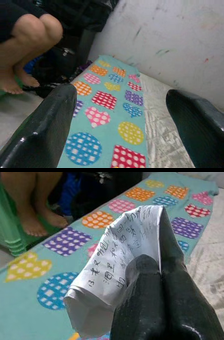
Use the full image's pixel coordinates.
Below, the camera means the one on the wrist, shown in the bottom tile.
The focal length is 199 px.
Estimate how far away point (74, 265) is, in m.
0.626
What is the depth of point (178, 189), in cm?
112.8
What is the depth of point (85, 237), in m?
0.735
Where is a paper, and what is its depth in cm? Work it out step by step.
Location: (116, 267)
Edges: (72, 324), (162, 211)
Apparent span = √((162 − 72)² + (324 − 211)²) = 144 px
Actual span ≈ 7.1 cm
Distance from the camera = focal length × actual span ÷ apparent span = 199 × 7.1 ÷ 144 = 9.8 cm
